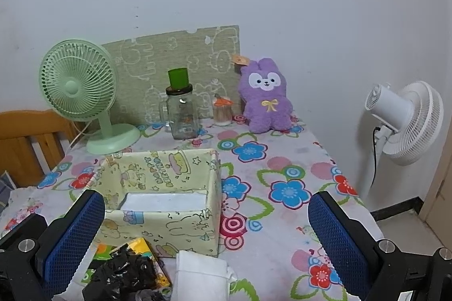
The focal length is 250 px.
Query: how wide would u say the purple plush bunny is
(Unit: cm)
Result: 12.0cm
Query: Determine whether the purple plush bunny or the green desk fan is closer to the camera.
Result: The green desk fan
